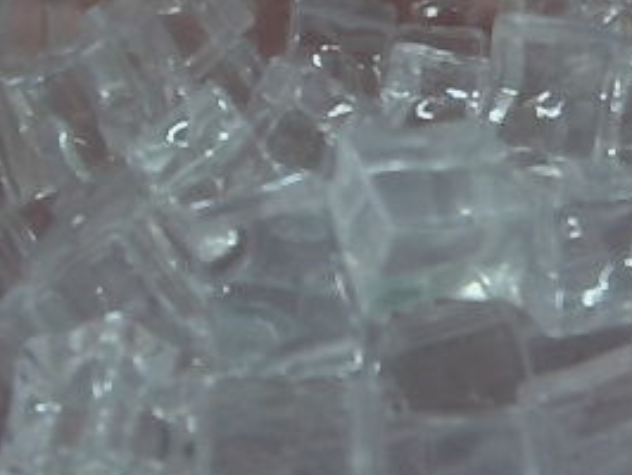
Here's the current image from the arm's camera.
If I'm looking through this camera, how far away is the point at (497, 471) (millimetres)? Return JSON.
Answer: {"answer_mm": 151}
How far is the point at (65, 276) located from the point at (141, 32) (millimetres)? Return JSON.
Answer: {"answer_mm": 53}
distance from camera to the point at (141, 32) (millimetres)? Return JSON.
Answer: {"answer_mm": 195}
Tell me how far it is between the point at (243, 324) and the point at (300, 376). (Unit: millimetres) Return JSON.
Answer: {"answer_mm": 11}
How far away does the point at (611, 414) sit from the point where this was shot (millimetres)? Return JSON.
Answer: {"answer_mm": 153}
